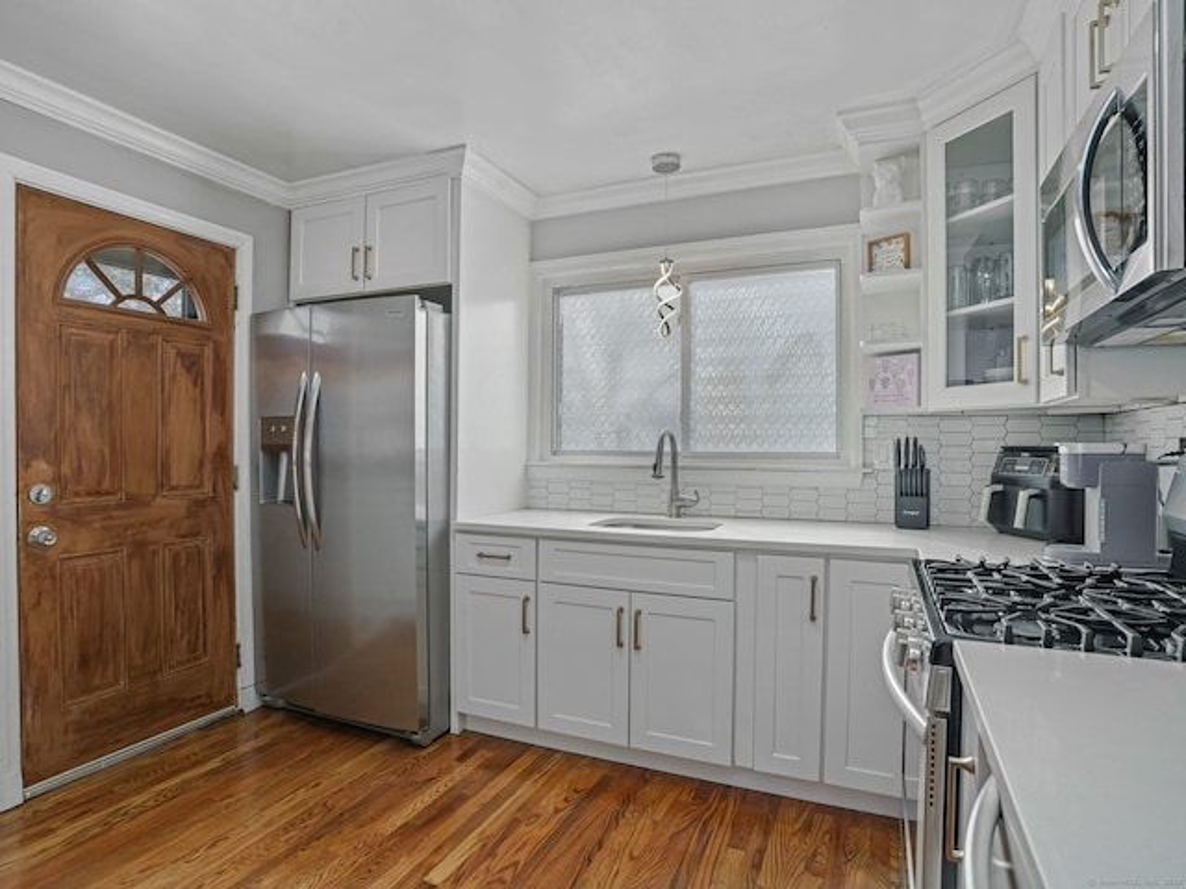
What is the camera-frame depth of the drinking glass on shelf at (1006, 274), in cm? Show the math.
Edges: (1004, 251), (1005, 298)
Real size across the line of sight: about 14.2 cm
Size in pixels = sqrt((1005 - 1004)^2 + (298 - 251)^2) = 47 px
Focal length: about 710 px
Depth = focal length * real size / size in pixels = 710 * 14.2 / 47 = 214.5 cm
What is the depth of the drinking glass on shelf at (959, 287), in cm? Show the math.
Edges: (958, 264), (958, 308)
Real size across the line of sight: about 14.4 cm
Size in pixels = 308 - 264 = 44 px
Depth = focal length * real size / size in pixels = 710 * 14.4 / 44 = 232.4 cm
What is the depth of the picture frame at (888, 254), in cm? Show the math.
Edges: (866, 252), (910, 252)
Real size across the line of sight: about 16.6 cm
Size in pixels = 910 - 866 = 44 px
Depth = focal length * real size / size in pixels = 710 * 16.6 / 44 = 267.9 cm
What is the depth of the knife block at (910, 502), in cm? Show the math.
Edges: (912, 468), (912, 529)
Real size across the line of sight: about 23.1 cm
Size in pixels = 529 - 468 = 61 px
Depth = focal length * real size / size in pixels = 710 * 23.1 / 61 = 268.9 cm
